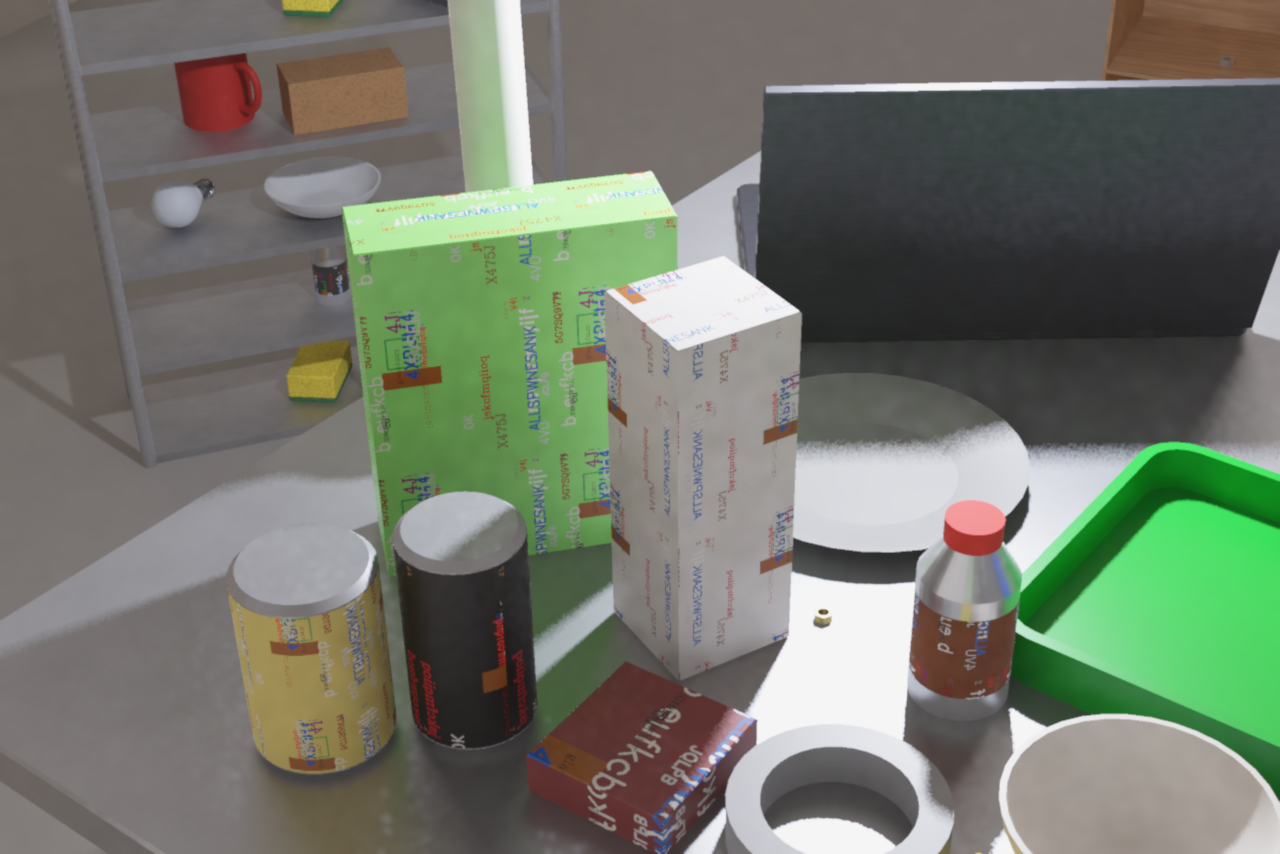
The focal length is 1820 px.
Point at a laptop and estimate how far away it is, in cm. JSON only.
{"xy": [1017, 208], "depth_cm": 118.1}
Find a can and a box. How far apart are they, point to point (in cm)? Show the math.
Can: at (313, 647), depth ≈ 87.3 cm
Box: at (641, 757), depth ≈ 89.4 cm
Difference in the image plane ≈ 16.7 cm
Depth difference = 89.4 - 87.3 = 2.1 cm
Distance = √(difference in the image plane² + depth difference²) = √(16.7² + 2.1²) = 16.8 cm
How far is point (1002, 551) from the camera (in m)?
0.91
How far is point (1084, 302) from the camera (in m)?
1.25
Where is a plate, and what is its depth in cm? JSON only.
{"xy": [896, 460], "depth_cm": 114.6}
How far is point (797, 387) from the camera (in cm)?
91.9
